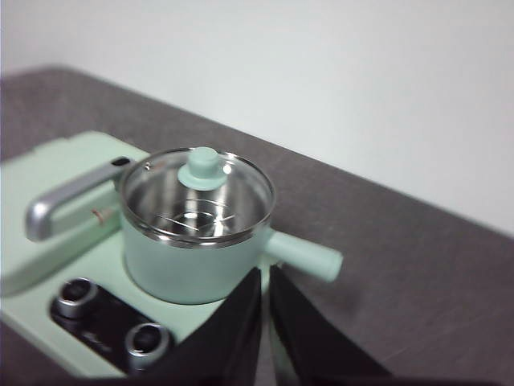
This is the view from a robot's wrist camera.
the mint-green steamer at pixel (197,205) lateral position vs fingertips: 80 mm to the left.
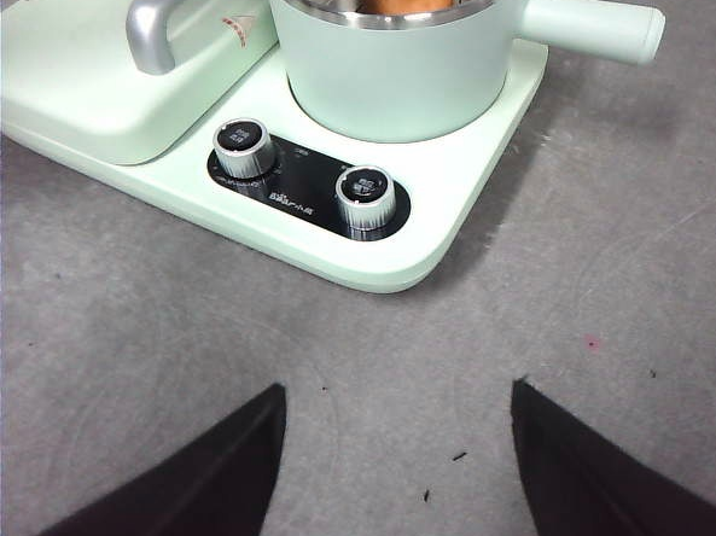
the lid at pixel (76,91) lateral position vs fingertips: 196 mm to the left.
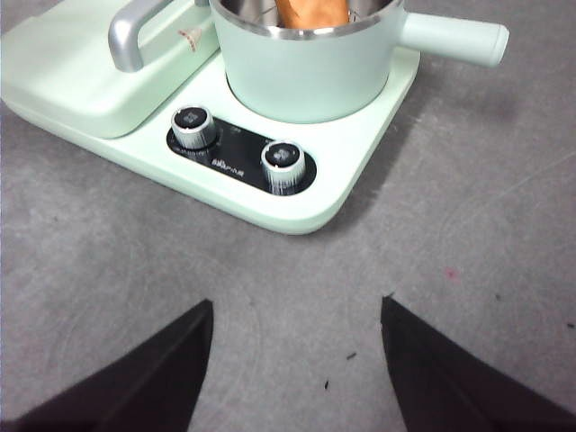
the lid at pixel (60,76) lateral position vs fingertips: 199 mm to the left.
